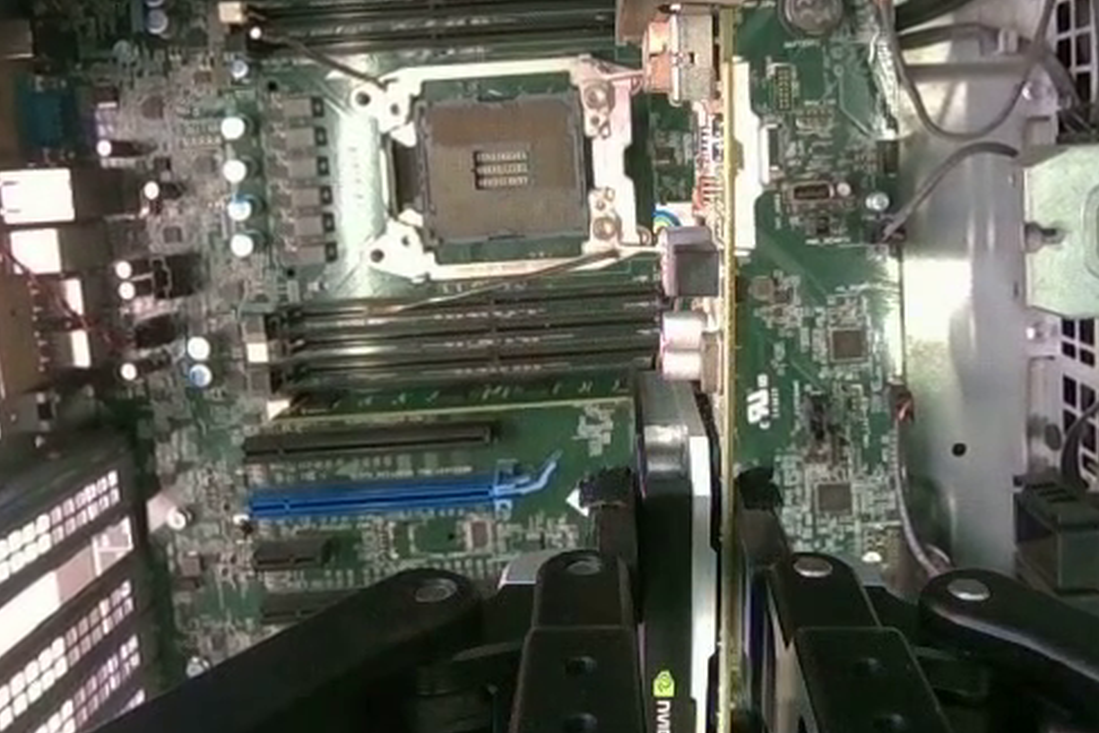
The square cpu socket located at 503,164 — how wide is it in reality in mm?
Answer: 60
